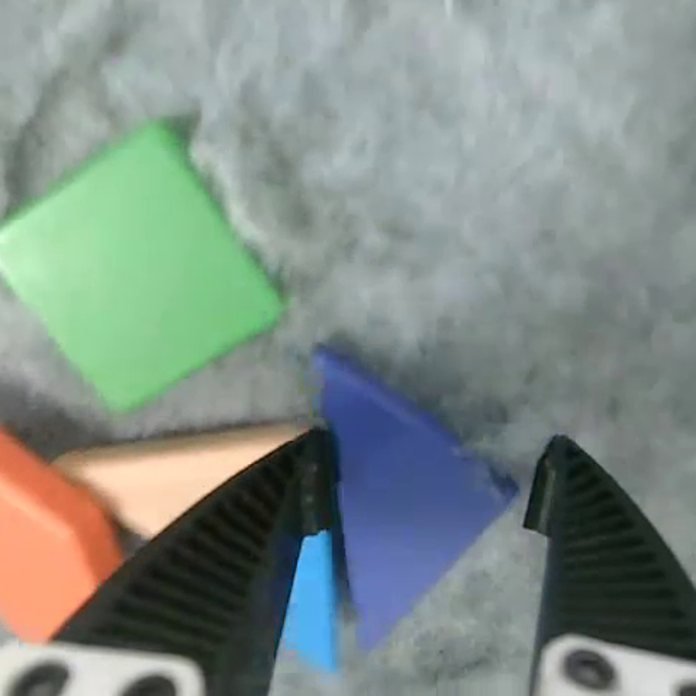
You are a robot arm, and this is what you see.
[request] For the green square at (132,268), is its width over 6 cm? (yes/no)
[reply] no
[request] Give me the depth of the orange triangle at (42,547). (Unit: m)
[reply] Depth: 0.117 m.
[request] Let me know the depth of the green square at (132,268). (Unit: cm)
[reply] The green square at (132,268) sits about 10.4 cm away.
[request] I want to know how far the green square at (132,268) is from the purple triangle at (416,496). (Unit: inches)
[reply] roughly 2.6 in
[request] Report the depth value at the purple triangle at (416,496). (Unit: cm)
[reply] 12.5 cm from the camera.
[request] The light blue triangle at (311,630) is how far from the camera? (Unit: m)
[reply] It's roughly 0.136 m from the lens.
